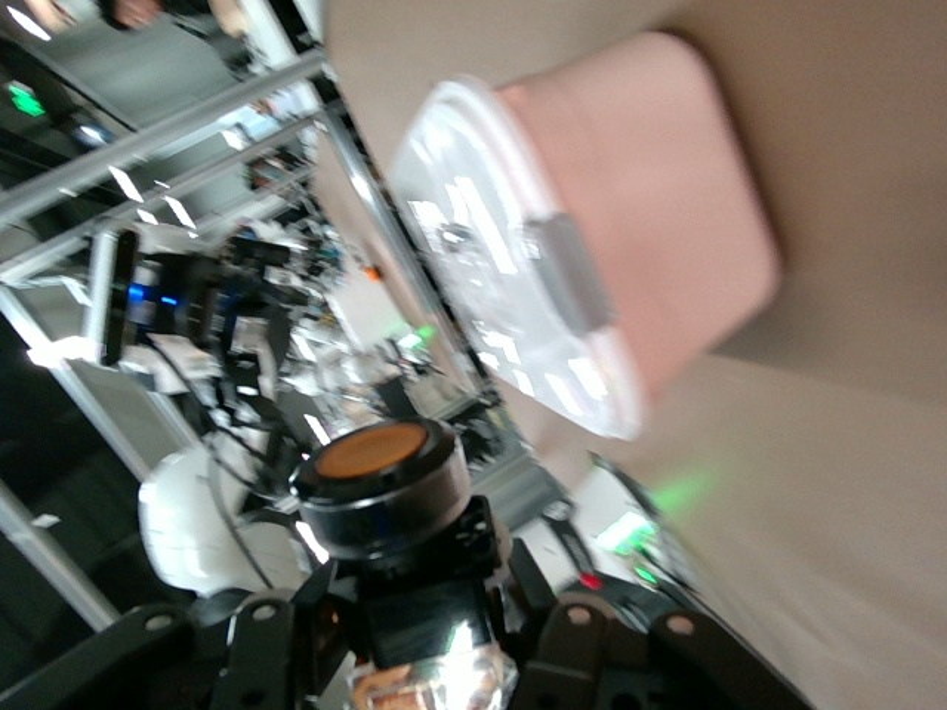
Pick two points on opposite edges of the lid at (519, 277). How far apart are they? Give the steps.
True size ≈ 22.8 cm
Opposite edges: (426, 105), (604, 435)
Apparent size = √((604 - 426)² + (435 - 105)²) = 375 px
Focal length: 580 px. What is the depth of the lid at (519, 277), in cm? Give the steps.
Distance from the camera = focal length × true size / apparent size = 580 × 22.8 / 375 = 35.3 cm
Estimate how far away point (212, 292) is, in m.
0.371
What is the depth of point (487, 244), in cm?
36.9
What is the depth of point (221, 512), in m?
0.465
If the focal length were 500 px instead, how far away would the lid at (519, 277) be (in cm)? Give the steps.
Distance from the camera = focal length × true size / apparent size = 500 × 22.8 / 375 = 30.4 cm
